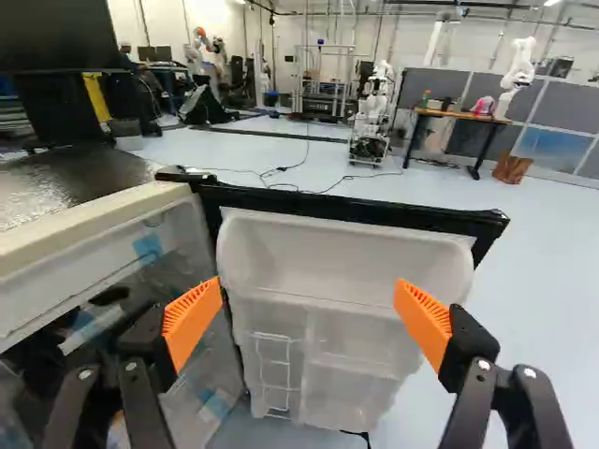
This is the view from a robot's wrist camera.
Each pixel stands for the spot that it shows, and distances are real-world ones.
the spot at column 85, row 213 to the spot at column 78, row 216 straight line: 8 mm
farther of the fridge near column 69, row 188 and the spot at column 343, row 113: the spot at column 343, row 113
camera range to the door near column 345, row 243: 359 mm
